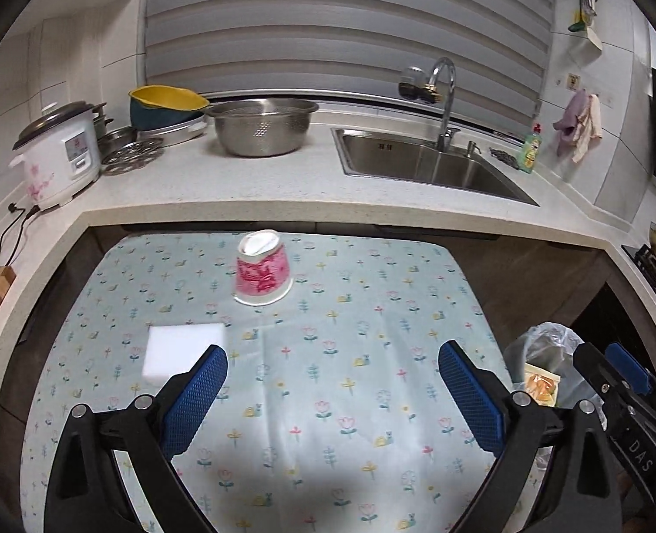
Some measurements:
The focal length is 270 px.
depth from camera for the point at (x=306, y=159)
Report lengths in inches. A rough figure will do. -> Approximately 22in
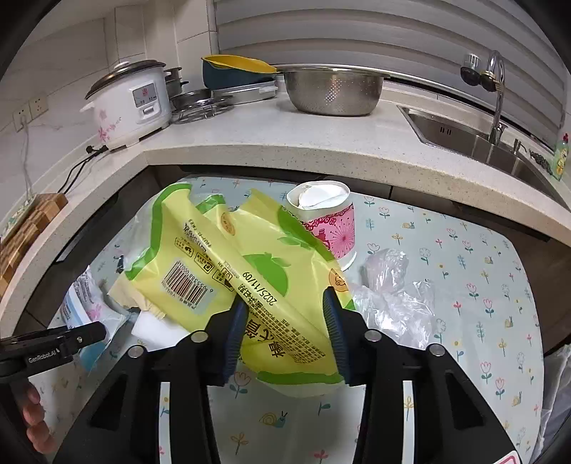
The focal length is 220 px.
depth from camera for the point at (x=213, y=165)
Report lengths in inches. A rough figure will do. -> Approximately 14in
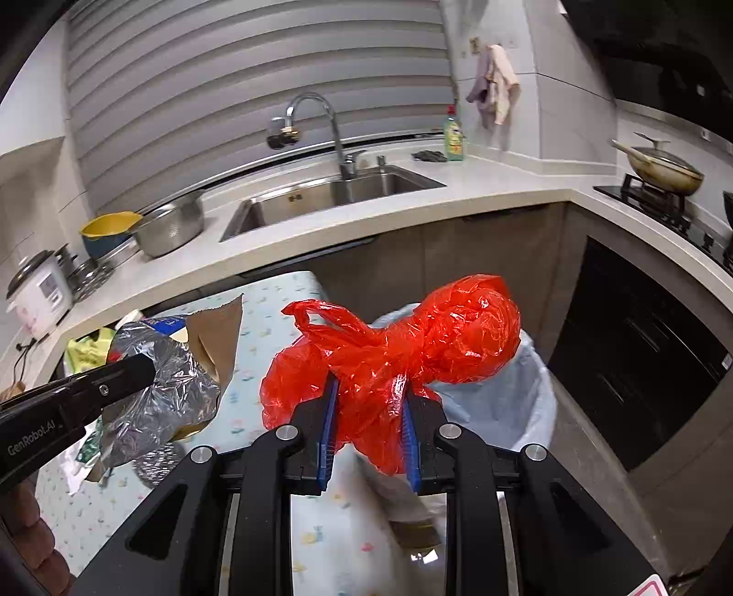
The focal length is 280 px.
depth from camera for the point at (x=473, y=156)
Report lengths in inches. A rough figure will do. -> Approximately 40in
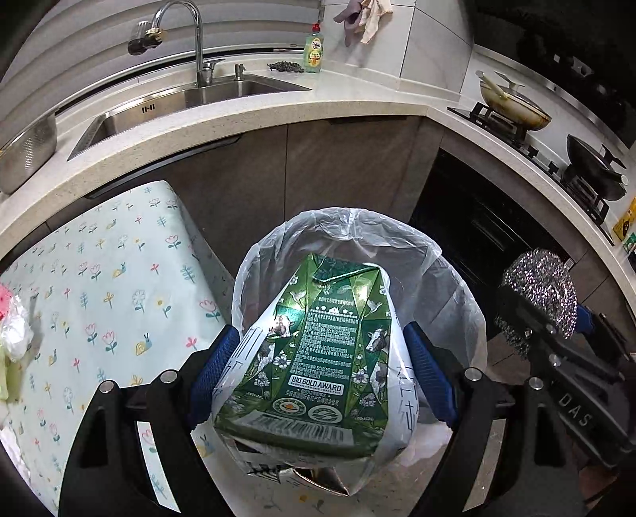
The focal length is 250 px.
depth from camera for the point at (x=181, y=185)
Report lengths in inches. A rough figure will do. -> Approximately 15in
